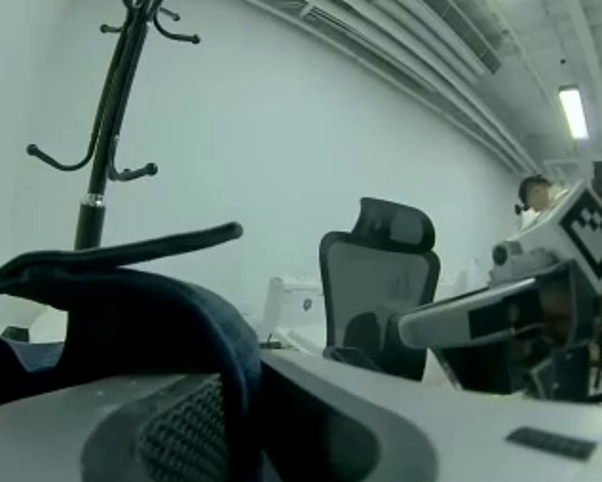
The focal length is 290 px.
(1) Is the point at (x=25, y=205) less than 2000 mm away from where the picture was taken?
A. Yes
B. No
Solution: A. Yes
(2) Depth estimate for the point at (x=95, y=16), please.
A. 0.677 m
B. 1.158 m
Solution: B. 1.158 m
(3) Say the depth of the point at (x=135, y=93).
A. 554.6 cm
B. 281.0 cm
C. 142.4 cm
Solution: C. 142.4 cm
